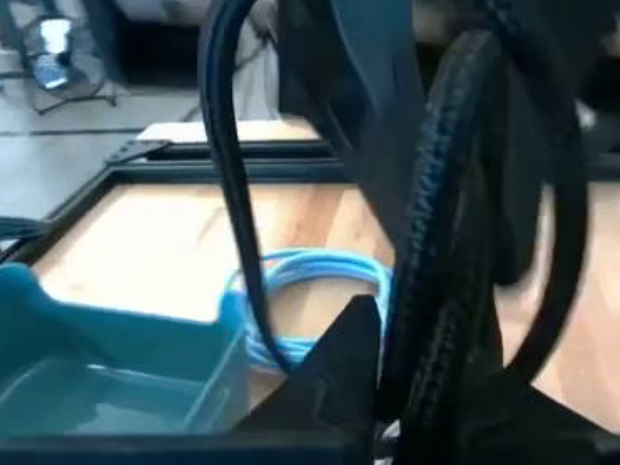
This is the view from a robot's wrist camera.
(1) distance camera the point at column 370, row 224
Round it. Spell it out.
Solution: Fifty centimetres.
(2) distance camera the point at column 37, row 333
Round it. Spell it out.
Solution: Thirty-eight centimetres.
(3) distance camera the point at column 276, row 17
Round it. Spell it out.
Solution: Thirteen centimetres.
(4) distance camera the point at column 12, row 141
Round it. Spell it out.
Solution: Three hundred thirty-three centimetres.
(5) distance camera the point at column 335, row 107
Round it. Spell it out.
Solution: Fourteen centimetres.
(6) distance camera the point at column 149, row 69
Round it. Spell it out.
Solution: Sixteen centimetres.
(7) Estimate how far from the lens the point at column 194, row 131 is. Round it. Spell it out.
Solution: Seventy-three centimetres.
